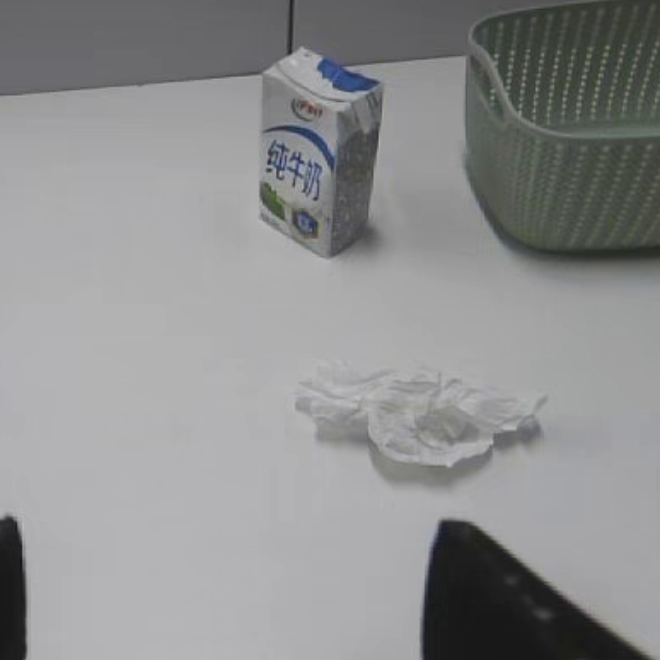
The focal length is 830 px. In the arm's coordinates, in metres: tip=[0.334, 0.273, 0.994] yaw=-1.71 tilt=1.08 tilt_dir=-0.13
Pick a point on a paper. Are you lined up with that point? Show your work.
Paper: at (425, 418)
Spot straight below the gripper: below the picture
Offset right in the picture ≈ 0.104 m
Offset up in the picture ≈ 0.203 m
Picture right, in the arm's axes = (cos(yaw), sin(yaw)) = (cos(-1.71), sin(-1.71)) = (-0.139, -0.990)
Picture up, in the arm's axes = (-sin(yaw), cos(yaw)) = (0.990, -0.139)
Move = offset right × picture right + offset up × picture up = 0.104 × (-0.139, -0.990) + 0.203 × (0.990, -0.139) = (0.187, -0.131) m
Target = tip + move = (0.334, 0.273) + (0.187, -0.131) = (0.521, 0.142) m
Distance to move = √(0.187² + (-0.131)²) = 0.228 m
Lined up (within 0.02 m)? 0.228 ≥ 0.02, so no
